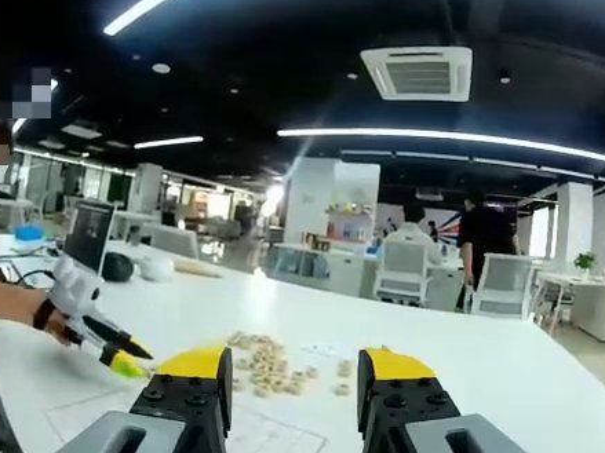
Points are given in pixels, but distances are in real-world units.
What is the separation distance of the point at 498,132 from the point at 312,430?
4692mm

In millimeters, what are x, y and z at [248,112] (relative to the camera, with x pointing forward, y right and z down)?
(4049, -800, -1715)

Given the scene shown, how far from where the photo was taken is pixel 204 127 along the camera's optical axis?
4.580 m

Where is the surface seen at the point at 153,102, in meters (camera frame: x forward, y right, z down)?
(3.716, -2.275, -1.894)

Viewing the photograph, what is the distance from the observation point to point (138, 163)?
4.904 metres

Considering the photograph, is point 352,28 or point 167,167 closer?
point 352,28

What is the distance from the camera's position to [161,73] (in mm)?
2996

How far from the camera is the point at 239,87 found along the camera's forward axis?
3.394 m

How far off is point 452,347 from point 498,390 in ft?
0.820

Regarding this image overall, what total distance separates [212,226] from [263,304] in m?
4.134

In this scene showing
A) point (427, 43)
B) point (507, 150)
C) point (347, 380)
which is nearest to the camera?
point (347, 380)

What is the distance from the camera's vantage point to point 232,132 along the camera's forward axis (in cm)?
476.6

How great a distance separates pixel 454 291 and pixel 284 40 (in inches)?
129.90

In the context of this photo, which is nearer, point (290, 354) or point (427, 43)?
point (290, 354)

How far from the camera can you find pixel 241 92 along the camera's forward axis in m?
3.531

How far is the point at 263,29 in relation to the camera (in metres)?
2.318

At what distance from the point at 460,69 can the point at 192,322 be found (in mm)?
2963

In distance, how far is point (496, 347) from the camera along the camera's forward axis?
0.631 metres

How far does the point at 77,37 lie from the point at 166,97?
1706mm

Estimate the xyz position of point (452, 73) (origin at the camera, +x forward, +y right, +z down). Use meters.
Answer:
(2.307, 1.513, -1.507)

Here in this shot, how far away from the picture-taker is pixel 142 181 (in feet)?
15.797

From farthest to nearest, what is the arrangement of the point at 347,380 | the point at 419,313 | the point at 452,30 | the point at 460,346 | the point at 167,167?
the point at 167,167 > the point at 452,30 > the point at 419,313 > the point at 460,346 > the point at 347,380

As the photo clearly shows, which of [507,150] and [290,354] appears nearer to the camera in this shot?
[290,354]
